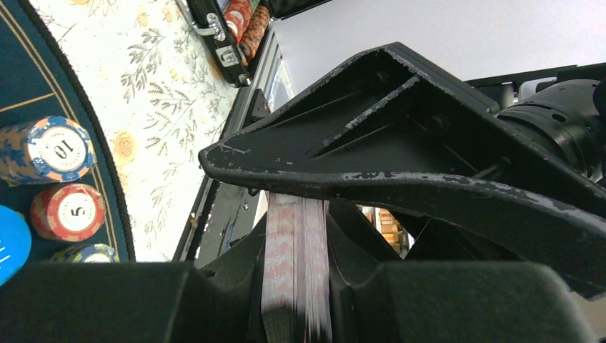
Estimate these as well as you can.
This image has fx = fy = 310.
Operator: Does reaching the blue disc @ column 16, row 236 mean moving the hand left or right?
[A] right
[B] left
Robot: B
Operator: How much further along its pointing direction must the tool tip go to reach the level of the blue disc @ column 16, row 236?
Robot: 0.3 inches
